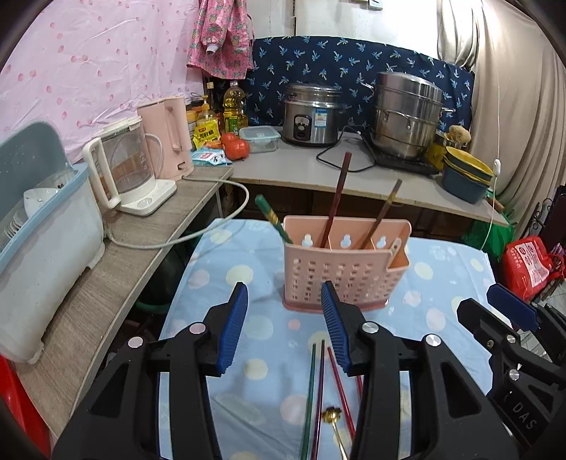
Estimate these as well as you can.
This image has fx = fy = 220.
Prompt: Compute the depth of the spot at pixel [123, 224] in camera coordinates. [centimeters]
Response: 41.0 centimetres

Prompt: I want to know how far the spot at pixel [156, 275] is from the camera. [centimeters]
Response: 51.4 centimetres

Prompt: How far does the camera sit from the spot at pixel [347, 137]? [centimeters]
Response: 101.4 centimetres

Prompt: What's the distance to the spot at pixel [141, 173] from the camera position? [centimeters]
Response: 42.6 centimetres

